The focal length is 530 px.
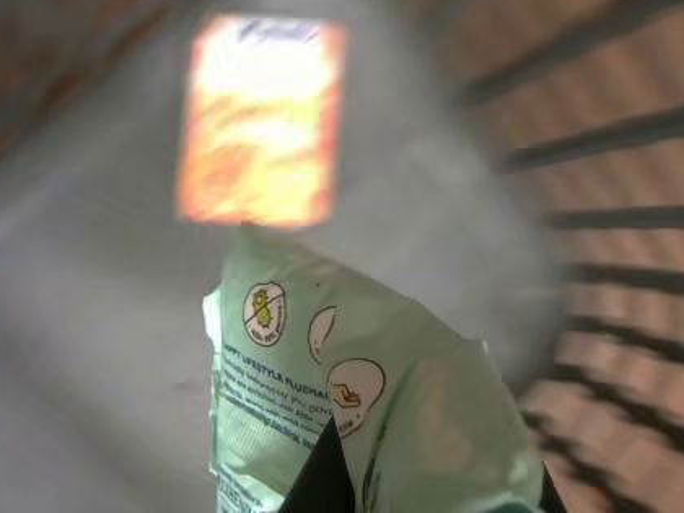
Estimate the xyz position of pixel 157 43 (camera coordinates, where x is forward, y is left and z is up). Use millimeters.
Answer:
(215, 71, 83)

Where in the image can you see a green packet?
(363,391)

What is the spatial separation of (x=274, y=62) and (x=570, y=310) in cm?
18.0

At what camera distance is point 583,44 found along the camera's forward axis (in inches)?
5.89

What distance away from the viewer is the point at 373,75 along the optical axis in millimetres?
233

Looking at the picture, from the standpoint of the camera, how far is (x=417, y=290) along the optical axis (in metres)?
0.250

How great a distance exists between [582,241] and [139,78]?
201mm

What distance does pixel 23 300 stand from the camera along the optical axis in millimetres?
234

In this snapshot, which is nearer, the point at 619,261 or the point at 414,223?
the point at 619,261

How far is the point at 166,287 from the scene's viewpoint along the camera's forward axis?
24.0 cm

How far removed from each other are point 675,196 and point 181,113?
19.1 cm

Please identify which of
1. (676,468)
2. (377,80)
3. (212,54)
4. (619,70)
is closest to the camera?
(619,70)

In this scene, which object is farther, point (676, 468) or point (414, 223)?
point (414, 223)

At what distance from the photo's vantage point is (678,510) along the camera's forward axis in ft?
0.552

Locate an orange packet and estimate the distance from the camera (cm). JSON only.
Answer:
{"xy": [259, 121], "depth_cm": 21.2}

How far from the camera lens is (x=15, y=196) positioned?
22.8cm

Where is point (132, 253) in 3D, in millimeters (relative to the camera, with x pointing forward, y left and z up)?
(236, 88, 1)

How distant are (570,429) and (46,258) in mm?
236

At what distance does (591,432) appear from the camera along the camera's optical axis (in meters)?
0.215
